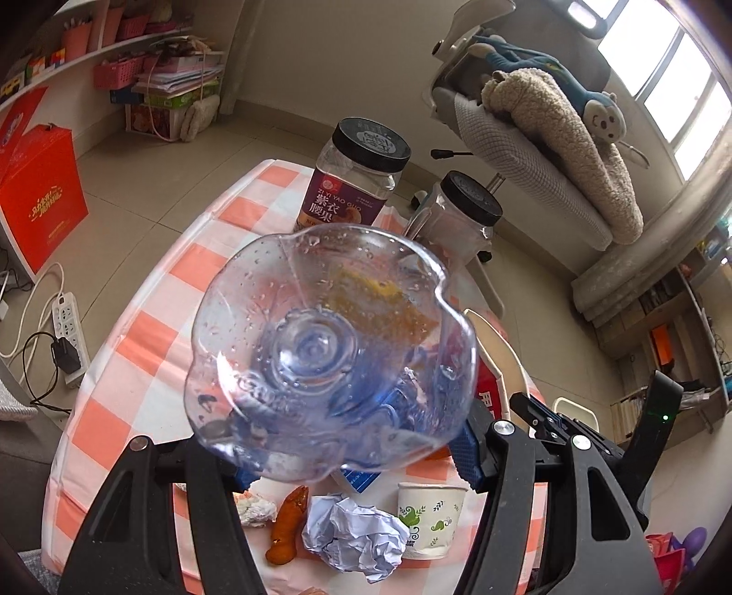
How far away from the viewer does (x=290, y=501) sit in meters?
0.189

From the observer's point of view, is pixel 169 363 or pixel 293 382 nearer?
pixel 293 382

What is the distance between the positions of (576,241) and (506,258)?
1.678 ft

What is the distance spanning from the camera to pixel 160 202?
62.6 cm

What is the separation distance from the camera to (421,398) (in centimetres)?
7.6

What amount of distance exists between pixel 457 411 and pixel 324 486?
0.219m

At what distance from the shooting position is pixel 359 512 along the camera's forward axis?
0.574ft

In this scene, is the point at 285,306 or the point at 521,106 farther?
the point at 521,106

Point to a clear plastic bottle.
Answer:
[330, 357]

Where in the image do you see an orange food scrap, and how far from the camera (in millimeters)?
(288, 527), 177 millimeters

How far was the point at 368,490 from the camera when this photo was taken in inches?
9.38

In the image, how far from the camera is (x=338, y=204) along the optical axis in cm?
32.2

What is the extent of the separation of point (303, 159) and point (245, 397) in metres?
1.090

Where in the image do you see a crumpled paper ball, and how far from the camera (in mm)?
(357,536), 165 mm

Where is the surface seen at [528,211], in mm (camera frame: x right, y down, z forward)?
(823, -450, 1151)

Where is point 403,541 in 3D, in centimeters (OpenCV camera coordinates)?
(3.3, 18.6, 16.0)

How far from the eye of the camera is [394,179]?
30.4cm

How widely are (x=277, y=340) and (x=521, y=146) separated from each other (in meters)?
0.451

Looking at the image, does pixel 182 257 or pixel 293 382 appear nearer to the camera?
pixel 293 382

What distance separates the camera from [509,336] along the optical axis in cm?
88.0

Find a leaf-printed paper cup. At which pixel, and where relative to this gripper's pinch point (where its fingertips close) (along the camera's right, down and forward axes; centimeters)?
(430,517), offset (6.4, 15.9, 6.4)
